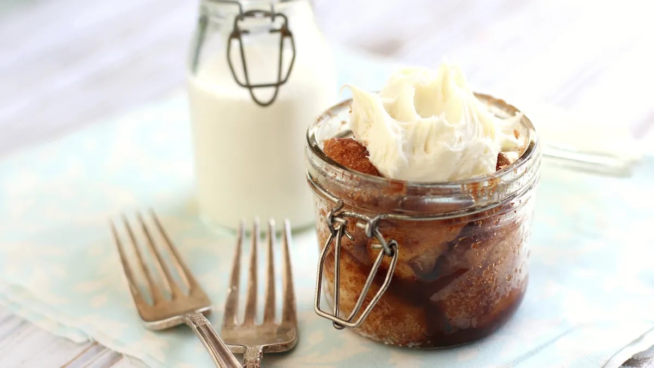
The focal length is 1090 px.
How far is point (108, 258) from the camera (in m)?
0.531
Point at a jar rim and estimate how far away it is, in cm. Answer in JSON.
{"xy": [416, 185], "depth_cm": 41.2}
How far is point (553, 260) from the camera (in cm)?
50.7
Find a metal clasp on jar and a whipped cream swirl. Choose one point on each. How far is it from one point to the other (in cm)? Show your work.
Metal clasp on jar: at (336, 240), depth ≈ 42.4 cm
Whipped cream swirl: at (431, 127), depth ≈ 42.4 cm
Difference across the image ≈ 5.7 cm
Depth difference = 42.4 - 42.4 = 0.0 cm
Straight-line distance = √(difference across the image² + depth difference²) = √(5.7² + 0.0²) = 5.7 cm
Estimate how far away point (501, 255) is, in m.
0.439
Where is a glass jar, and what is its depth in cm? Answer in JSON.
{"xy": [421, 243], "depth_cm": 42.2}
